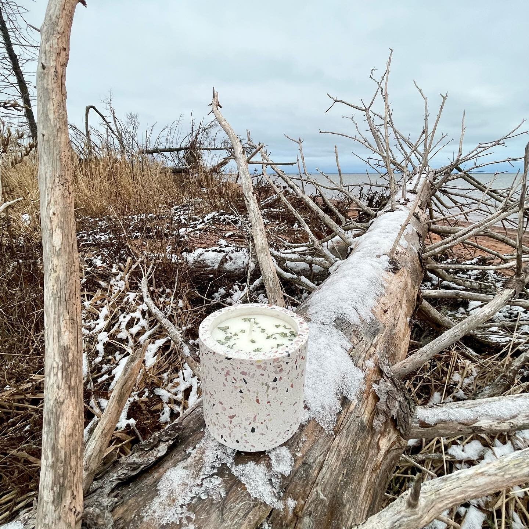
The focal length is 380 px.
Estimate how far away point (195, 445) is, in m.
0.330
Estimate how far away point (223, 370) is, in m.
0.294
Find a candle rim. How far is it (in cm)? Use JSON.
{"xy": [246, 354], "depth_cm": 28.7}
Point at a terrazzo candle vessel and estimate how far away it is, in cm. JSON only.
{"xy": [252, 374], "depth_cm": 28.7}
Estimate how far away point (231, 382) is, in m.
0.294
